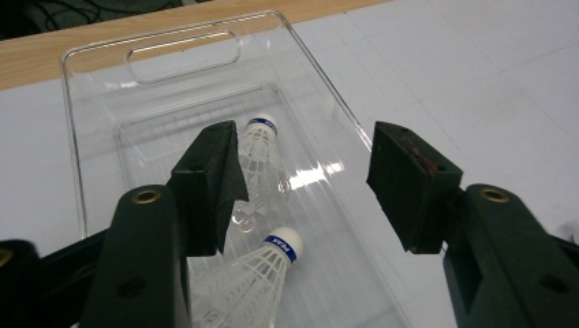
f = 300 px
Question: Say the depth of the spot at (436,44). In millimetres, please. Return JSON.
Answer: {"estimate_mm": 345}

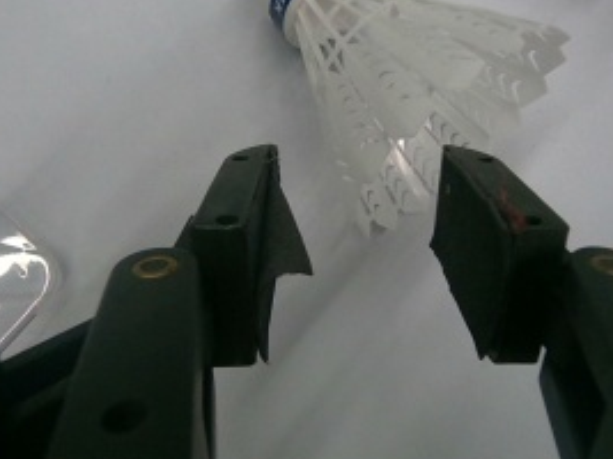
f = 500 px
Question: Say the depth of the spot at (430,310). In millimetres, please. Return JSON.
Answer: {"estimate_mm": 140}

